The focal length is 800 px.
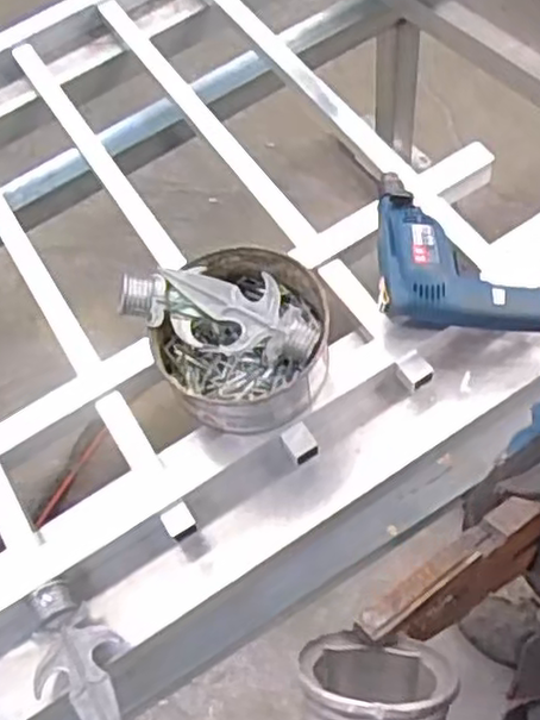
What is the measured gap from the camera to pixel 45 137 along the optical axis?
117.9 centimetres

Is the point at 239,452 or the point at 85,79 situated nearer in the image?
the point at 239,452

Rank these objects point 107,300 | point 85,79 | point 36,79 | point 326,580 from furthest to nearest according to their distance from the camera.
1. point 107,300
2. point 85,79
3. point 36,79
4. point 326,580

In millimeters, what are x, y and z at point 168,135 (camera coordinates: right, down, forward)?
(-174, -384, 1346)

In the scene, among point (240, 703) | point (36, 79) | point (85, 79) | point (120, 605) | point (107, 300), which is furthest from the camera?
point (107, 300)

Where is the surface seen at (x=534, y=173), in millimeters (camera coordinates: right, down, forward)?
(578, -408, 1751)

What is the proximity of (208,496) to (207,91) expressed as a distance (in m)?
0.866

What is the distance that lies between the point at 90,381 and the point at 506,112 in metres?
1.242

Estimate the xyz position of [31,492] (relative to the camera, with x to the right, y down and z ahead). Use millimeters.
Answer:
(-436, 241, 1456)

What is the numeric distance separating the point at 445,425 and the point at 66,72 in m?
0.729

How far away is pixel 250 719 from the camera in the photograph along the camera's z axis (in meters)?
1.243

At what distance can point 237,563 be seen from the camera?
2.395 feet

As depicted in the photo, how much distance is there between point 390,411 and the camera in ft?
2.580

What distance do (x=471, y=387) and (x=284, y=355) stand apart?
0.197 m

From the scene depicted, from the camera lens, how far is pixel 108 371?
79.0 cm

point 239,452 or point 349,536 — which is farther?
point 349,536

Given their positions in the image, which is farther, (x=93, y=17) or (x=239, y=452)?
(x=93, y=17)

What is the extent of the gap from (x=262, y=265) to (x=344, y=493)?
0.228 m

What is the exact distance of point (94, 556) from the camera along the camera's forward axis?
72.2cm

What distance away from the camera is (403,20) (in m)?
1.340

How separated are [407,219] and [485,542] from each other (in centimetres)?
57.1

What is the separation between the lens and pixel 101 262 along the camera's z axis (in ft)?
5.539

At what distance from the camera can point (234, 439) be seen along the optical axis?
2.492 feet
